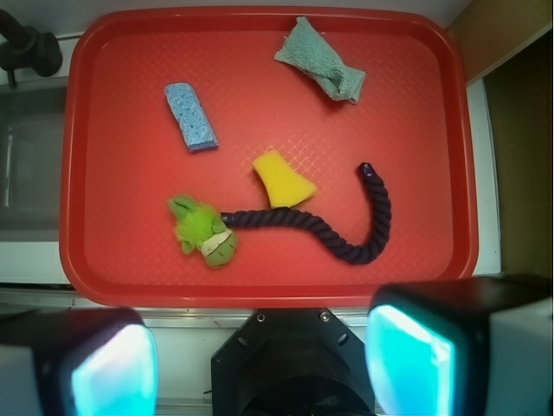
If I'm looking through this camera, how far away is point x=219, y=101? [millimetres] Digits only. 278
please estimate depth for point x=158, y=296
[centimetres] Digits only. 25.1
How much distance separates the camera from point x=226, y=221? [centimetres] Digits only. 26.0
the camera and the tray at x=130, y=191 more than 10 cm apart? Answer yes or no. yes
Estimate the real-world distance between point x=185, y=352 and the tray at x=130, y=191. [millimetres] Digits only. 160
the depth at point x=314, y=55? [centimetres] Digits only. 25.9
